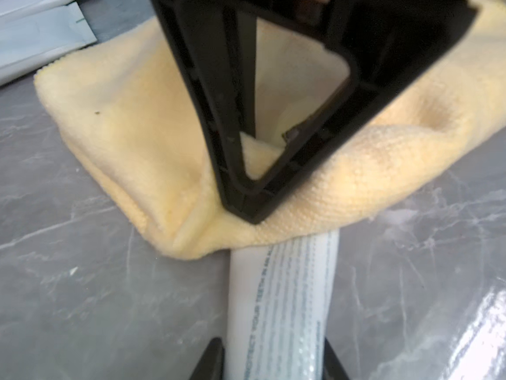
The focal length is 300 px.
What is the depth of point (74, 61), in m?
0.136
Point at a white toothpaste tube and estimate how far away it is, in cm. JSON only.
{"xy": [283, 275], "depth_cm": 9.4}
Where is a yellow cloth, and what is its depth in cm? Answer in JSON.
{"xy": [113, 94], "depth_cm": 12.7}
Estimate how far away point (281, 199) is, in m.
0.093
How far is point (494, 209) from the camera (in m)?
0.115
